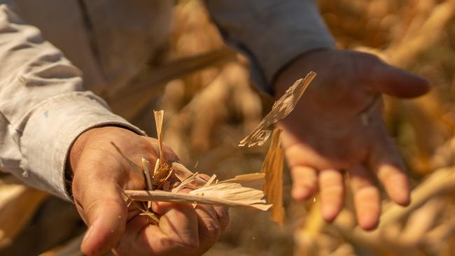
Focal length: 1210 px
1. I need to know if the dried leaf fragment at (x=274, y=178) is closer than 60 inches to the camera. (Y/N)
Y.
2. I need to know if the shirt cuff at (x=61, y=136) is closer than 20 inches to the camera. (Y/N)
N.
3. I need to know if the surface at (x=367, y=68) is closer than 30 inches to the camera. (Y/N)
N.
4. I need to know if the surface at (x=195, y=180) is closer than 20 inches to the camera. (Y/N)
N.
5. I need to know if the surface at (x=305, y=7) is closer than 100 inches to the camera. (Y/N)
Y.
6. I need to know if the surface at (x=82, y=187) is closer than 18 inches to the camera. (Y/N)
N.
